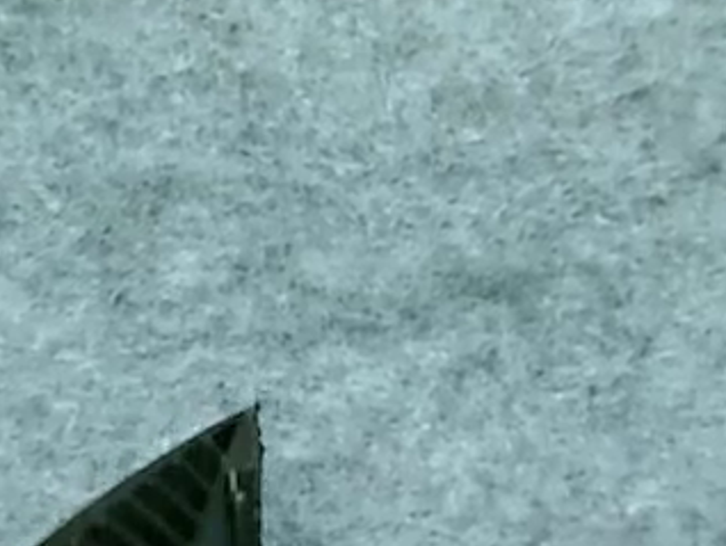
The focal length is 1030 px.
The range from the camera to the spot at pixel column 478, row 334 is 0.13 m.
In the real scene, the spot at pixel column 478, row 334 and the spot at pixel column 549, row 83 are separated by 0.03 m, point to point.
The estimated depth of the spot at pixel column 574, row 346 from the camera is 0.13 m.
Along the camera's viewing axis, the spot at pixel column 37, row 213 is 0.13 m out.
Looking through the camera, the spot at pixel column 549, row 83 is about 0.12 m away.
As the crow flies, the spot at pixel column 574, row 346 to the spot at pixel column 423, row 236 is 0.02 m.
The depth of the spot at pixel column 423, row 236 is 0.13 m.
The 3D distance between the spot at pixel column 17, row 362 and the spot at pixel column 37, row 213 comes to 0.02 m.
